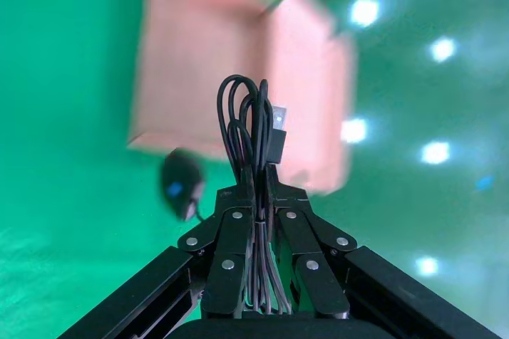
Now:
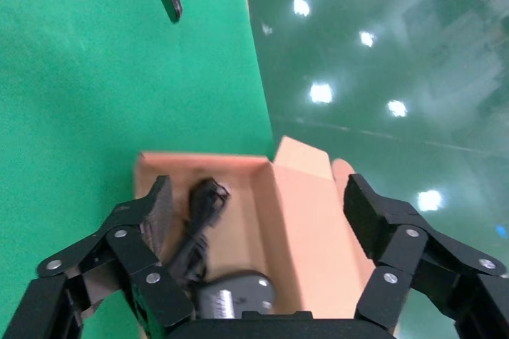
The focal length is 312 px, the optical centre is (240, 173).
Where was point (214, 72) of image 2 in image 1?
out of view
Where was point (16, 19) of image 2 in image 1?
out of view
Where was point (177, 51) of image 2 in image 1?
out of view
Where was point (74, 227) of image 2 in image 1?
[105, 19]
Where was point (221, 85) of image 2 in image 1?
out of view
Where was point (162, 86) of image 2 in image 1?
out of view
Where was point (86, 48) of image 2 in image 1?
out of view
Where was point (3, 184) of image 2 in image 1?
out of view
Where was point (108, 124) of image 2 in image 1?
out of view
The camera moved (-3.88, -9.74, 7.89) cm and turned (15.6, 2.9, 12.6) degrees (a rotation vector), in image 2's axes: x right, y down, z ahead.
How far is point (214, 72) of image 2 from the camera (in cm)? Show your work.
Match in image 1: out of view, so can't triangulate
Depth by eye ~ 50.1 cm
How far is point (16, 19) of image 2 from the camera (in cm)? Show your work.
Match in image 1: out of view, so can't triangulate
Depth by eye ~ 38.2 cm
